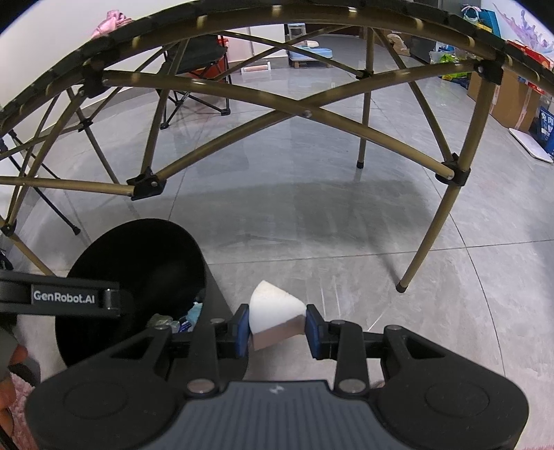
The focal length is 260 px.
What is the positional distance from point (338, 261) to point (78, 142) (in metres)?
1.751

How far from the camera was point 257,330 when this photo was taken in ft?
0.422

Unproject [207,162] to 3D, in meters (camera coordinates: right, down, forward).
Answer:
(-0.239, -0.296, 0.812)

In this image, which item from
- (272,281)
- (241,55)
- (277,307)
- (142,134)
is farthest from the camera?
(241,55)

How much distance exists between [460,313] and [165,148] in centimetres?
112.1

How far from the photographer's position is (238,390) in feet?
0.181

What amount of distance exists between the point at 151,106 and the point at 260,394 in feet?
5.716

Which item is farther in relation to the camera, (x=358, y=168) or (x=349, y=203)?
(x=358, y=168)

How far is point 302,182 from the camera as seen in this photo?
713mm

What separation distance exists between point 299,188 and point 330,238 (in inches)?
7.53

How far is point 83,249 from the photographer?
0.642m

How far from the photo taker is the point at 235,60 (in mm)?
1386

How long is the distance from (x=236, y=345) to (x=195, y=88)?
201 millimetres

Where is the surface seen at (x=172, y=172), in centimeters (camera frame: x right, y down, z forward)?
(-12.2, -9.0, 27.1)

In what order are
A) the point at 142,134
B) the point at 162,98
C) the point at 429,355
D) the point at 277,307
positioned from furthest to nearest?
the point at 142,134, the point at 162,98, the point at 277,307, the point at 429,355

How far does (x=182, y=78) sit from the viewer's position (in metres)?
0.173

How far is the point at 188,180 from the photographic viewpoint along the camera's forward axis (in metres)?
0.766

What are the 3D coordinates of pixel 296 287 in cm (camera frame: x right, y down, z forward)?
(3.7, 7.6, 52.9)

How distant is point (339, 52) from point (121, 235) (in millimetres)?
2677

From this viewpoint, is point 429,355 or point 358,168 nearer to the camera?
point 429,355

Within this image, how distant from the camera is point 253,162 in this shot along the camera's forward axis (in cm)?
79.0

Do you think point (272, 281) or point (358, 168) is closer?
point (272, 281)

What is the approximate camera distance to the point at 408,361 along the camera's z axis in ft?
0.208
